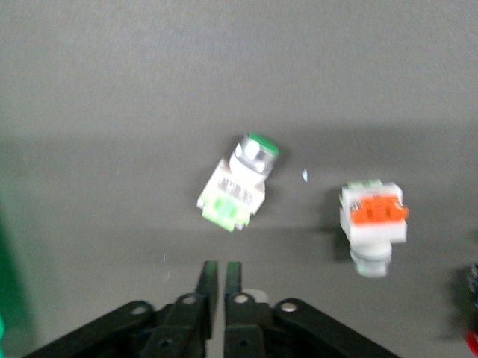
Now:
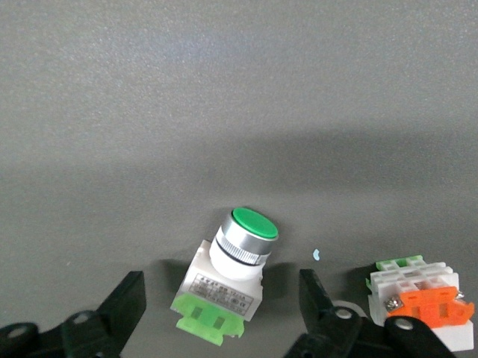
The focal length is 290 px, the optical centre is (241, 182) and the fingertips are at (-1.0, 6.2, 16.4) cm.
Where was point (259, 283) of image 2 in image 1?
[263, 188]
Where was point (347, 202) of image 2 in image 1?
[332, 137]
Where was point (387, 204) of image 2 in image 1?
[361, 142]
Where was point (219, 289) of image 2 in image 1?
[235, 188]
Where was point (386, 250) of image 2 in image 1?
[356, 174]
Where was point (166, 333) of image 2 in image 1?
[191, 226]
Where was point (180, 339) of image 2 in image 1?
[201, 231]
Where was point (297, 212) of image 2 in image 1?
[294, 142]
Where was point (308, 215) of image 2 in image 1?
[302, 145]
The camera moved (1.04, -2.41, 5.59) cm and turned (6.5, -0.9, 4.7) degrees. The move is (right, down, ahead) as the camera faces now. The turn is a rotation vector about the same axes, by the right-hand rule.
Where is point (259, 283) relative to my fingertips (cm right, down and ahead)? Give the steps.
In image 1: (263, 188)
Lens distortion: small
Without the rotation = (263, 188) rotated by (-6.5, 0.9, -4.7) degrees = (270, 219)
Disparity in y = 219 - 283 = -64 px
Pixels from centre = 219 - 182 = 37 px
Depth = (focal length × move down - pixels from centre × move ahead) / disparity = (290 × (-2.41) - 37 × 5.59) / (-64) = (-698.9 - 206.83) / (-64) = -905.73 / (-64) = 14.2 cm
Right of the camera = (x - centre x) × depth / focal length = (259 - 241) × 14.2 / 290 = 0.9 cm
Down from the camera = (y - centre y) × depth / focal length = (283 - 182) × 14.2 / 290 = 4.9 cm
From the fingertips = (right, down, depth) - fingertips = (0.9, 4.9, 14.2) - (-1.0, 6.2, 16.4) = (1.9, -1.3, -2.2) cm
Is that point where the fingertips would close? maybe
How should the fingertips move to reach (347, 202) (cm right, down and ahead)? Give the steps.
In image 1: (332, 137)
Lens distortion: small
Without the rotation = (332, 137) rotated by (-6.5, 0.9, -4.7) degrees = (333, 163)
Disparity in y = 163 - 202 = -39 px
Pixels from centre = 163 - 182 = -19 px
Depth = (focal length × move down - pixels from centre × move ahead) / disparity = (290 × (-2.41) - (-19) × 5.59) / (-39) = (-698.9 - (-106.21)) / (-39) = -592.69 / (-39) = 15.2 cm
Right of the camera = (x - centre x) × depth / focal length = (347 - 241) × 15.2 / 290 = 5.6 cm
Down from the camera = (y - centre y) × depth / focal length = (202 - 182) × 15.2 / 290 = 1.0 cm
From the fingertips = (right, down, depth) - fingertips = (5.6, 1.0, 15.2) - (-1.0, 6.2, 16.4) = (6.6, -5.2, -1.2) cm
Is that point where the fingertips would close? no
